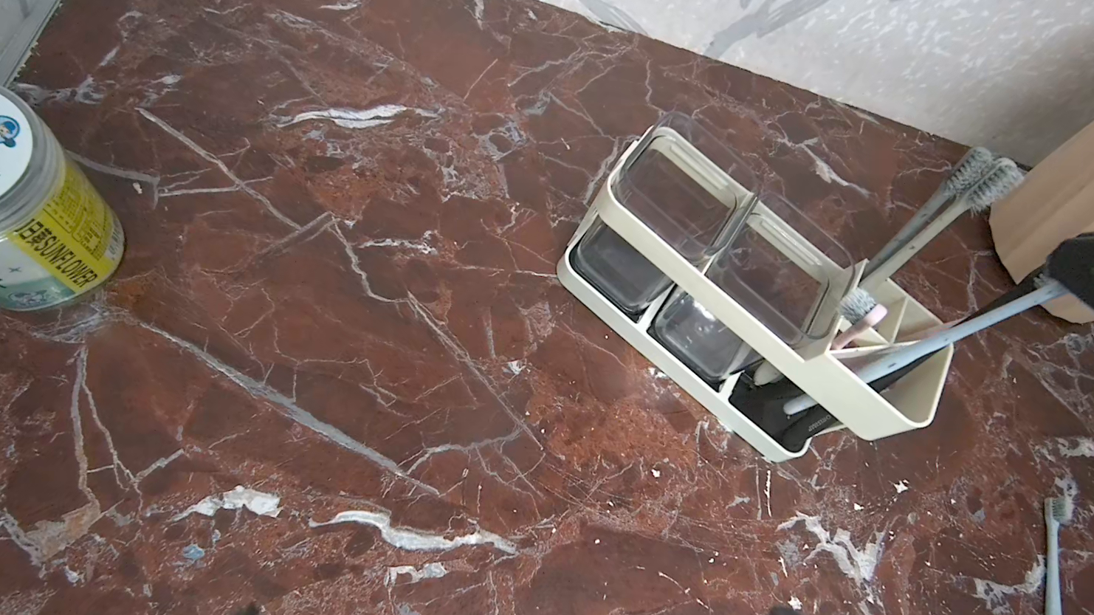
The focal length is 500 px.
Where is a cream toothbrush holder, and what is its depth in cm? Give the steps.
Position in the image: (876, 414)
Edge pixels: (598, 191), (905, 430)
Size in the image = sqrt((905 - 598)^2 + (430 - 191)^2) = 389 px
Actual size ≈ 22.1 cm
Distance = focal length * actual size / size in the image = 500 * 22.1 / 389 = 28.4 cm
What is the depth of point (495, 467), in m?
0.330
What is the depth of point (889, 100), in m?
0.565
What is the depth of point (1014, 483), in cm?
43.4
